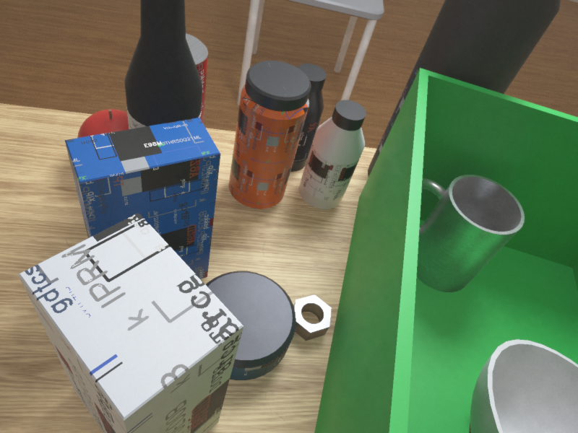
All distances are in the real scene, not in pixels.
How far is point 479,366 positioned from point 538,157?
0.199 metres

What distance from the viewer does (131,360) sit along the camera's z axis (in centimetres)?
19.5

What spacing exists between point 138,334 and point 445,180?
1.172 feet

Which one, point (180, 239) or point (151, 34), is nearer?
point (151, 34)

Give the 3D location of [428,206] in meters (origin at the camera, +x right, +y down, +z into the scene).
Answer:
(0.153, -0.011, 0.494)

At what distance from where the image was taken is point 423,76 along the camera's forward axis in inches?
15.11

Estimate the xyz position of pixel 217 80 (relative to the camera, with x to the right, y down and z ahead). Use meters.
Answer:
(-0.287, -0.543, 1.805)

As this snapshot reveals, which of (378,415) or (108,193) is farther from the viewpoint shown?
(108,193)

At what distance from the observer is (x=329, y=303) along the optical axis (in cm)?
42.3

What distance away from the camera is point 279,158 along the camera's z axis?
421mm

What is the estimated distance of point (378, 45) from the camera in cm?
225.2

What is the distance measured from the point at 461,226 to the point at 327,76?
1.704m

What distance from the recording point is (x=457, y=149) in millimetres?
433

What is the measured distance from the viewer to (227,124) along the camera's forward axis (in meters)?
1.648

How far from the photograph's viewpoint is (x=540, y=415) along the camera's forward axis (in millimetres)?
302

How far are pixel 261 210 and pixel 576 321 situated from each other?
344mm

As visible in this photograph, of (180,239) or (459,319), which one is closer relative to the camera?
(180,239)
